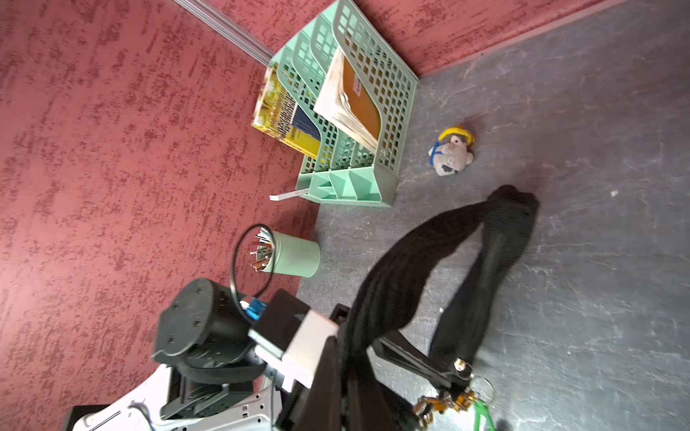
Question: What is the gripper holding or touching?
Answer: black ribbed fabric

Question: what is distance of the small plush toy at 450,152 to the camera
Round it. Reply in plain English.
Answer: Depth: 45 centimetres.

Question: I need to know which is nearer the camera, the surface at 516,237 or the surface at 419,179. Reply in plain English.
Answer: The nearer one is the surface at 516,237.

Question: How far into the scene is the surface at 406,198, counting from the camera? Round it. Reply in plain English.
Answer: 56 centimetres.

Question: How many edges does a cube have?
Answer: twelve

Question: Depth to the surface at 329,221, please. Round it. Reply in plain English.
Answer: The surface at 329,221 sits about 75 centimetres away.

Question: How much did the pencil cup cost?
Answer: I can't tell its price from the photo.

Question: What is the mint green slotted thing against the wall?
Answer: It's a desk organizer holding books and papers.

